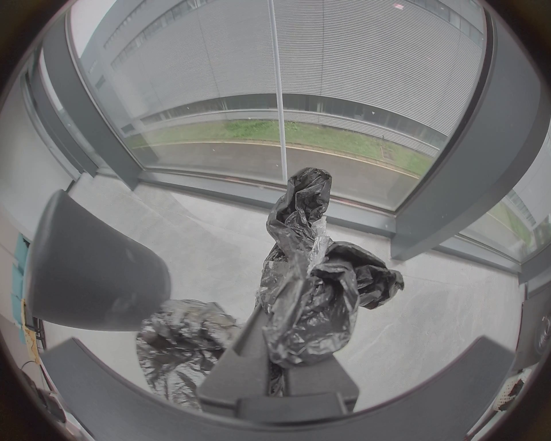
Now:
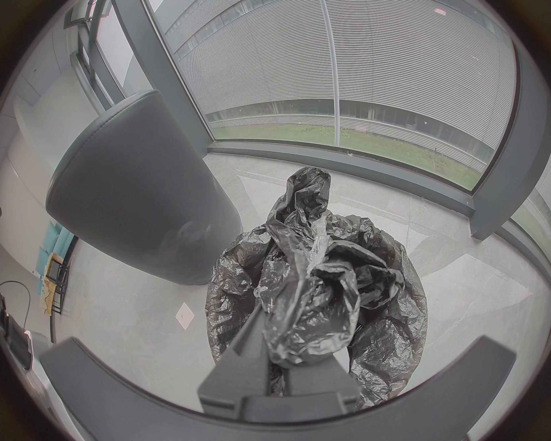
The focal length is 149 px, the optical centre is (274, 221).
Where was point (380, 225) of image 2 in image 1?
hidden
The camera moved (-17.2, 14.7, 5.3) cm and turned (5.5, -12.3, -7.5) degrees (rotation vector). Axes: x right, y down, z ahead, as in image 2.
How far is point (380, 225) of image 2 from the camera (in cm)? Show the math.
In image 1: hidden, so can't triangulate
Depth by eye ≈ 35.1 cm
